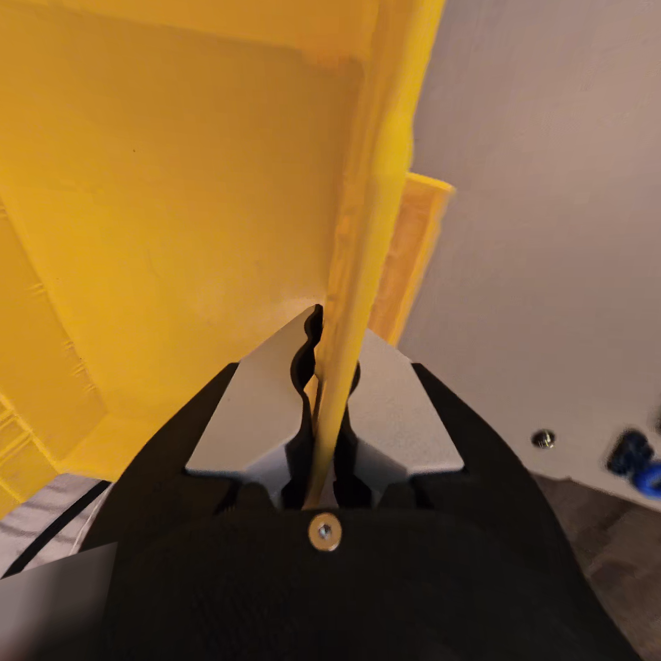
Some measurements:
Estimate the distance between the camera and the point at (x=526, y=249). Tell me briefly.
Approximately 35.9 cm.
Tell me the distance between the point at (x=651, y=294) and the point at (x=387, y=201). Tell me briefly.
Approximately 50.8 cm.
Determine the distance from the point at (x=585, y=217) to the point at (x=526, y=249). Tell me briefly.
Straight line: 6.8 cm.
Which of the two, the point at (x=399, y=348) or the point at (x=387, y=201), is further from the camera? Answer in a sentence.
The point at (x=399, y=348) is farther.
Could you work out the distance between the point at (x=176, y=3) and the point at (x=399, y=348)? Tell me briefly.
Roughly 38.2 cm in a straight line.
What margin of depth does the point at (x=651, y=294) have over the point at (x=176, y=3)? Tell me briefly.
by 25.6 cm
Depth estimate for the point at (x=183, y=358), please. Tell me briefly.
Close to 19.5 cm.
In this picture, how far from the camera is the point at (x=585, y=217)? Answer in a sentence.
The camera is 34.0 cm from the point at (x=585, y=217).
